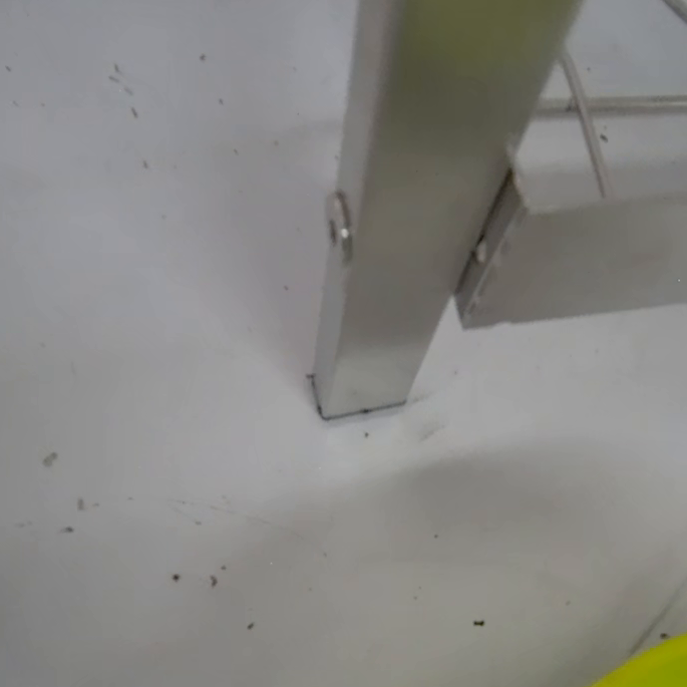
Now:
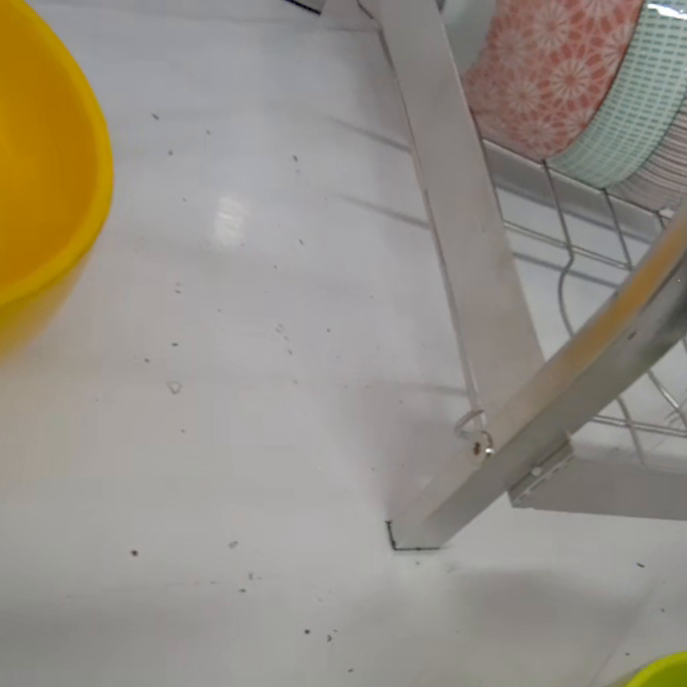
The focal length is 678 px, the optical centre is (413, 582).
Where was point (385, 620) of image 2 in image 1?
[308, 538]
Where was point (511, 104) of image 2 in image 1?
out of view
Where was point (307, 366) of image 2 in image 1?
[164, 132]
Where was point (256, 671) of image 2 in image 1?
[94, 651]
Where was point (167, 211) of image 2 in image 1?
out of view
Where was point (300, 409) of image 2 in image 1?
[153, 211]
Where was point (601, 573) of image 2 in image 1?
out of view
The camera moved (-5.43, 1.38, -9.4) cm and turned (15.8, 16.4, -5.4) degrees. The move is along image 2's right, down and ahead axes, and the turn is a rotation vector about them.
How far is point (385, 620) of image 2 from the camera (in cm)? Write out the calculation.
In image 1: (308, 538)
Lens distortion: small
With the camera's turn undone = (308, 538) rotated by (-15.8, -16.4, 5.4) degrees = (85, 712)
Parallax in x = 85 - 385 = -300 px
Pixels from centre = 85 - 413 = -328 px
Depth = (focal length * move right - pixels from centre * move ahead) / parallax = (678 * (-5.43) - (-328) * (-9.4)) / (-300) = (-3681.54 - 3083.2) / (-300) = -6764.74 / (-300) = 22.5 cm
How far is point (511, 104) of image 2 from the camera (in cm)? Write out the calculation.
In image 1: out of view, so can't triangulate
Depth: about 26.2 cm
